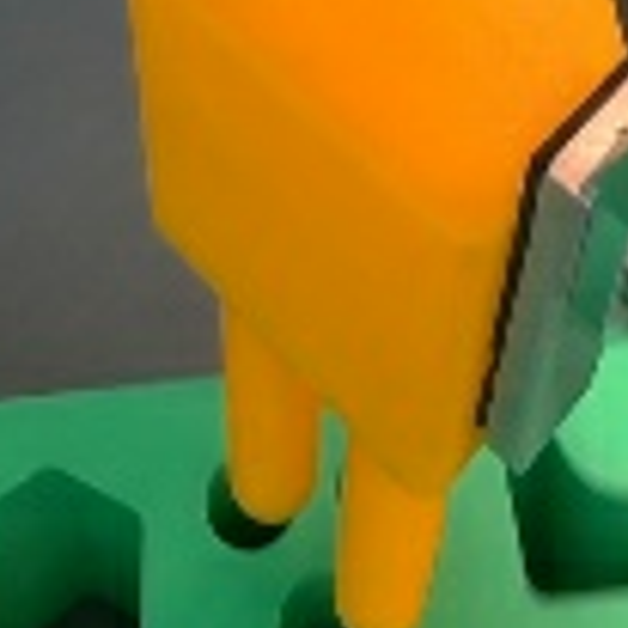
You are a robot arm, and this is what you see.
depth of point (88, 374)
In millimeters, please. -> It's 310 millimeters away.
I need to know which of point (179, 143) and the hexagon at (33, 600) is farther from the camera. -> That would be the hexagon at (33, 600).
how much further back is point (301, 399) compared to point (149, 155)
In millimeters, please. -> Close to 28 millimeters.
I'm wondering how far the hexagon at (33, 600) is from point (149, 155). In millimeters, please. -> 135 millimeters
Check whether the distance from the camera to point (570, 70) exceeds 92 millimeters. -> Yes.
Is point (21, 374) at a shallower depth than point (179, 167)? -> No.
Tell me the distance between point (301, 399) and point (179, 143). In millimeters, please. -> They're about 51 millimeters apart.
